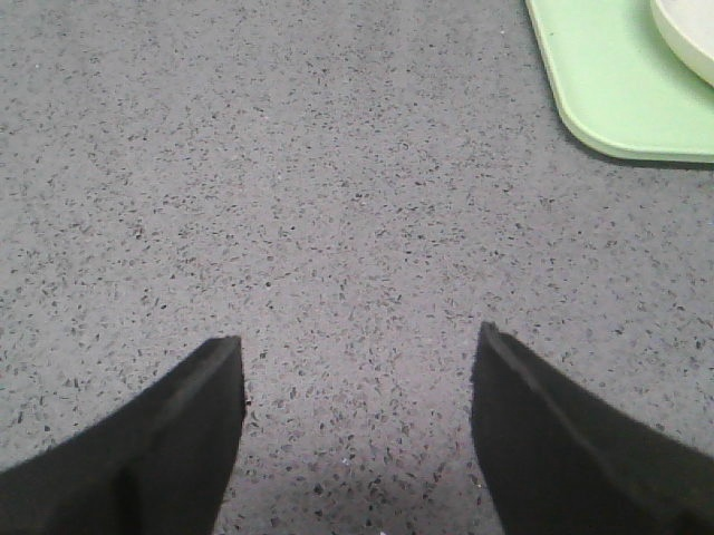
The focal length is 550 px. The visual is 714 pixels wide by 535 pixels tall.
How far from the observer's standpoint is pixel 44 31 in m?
0.335

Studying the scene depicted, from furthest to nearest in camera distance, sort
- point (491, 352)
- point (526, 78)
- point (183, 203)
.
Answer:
point (526, 78), point (183, 203), point (491, 352)

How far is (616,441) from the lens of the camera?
0.074 metres

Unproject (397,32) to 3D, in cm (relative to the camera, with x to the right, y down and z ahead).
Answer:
(2.6, -13.6, 35.6)

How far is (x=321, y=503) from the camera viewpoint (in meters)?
0.189

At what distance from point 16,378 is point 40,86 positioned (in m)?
0.175

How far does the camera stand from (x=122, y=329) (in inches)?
8.79

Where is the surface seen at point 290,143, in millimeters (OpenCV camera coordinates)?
(-36, -53, 290)

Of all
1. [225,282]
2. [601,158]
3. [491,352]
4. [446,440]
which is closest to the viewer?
[491,352]

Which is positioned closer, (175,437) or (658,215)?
(175,437)

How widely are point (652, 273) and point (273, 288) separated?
173 millimetres

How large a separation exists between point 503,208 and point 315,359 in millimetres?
122

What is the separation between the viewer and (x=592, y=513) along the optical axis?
72 millimetres

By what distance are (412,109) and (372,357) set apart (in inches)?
6.06

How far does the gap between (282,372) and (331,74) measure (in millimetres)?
188

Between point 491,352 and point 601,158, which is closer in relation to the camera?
point 491,352

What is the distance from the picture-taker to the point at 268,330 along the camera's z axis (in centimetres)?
22.6

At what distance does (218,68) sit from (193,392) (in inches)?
10.71

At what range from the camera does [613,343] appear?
232 millimetres

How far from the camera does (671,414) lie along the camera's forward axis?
0.216 meters

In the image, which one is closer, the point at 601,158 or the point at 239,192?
the point at 239,192

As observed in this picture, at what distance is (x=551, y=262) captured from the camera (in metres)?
0.255

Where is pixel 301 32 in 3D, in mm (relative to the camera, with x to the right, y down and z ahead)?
(-36, -134, 350)
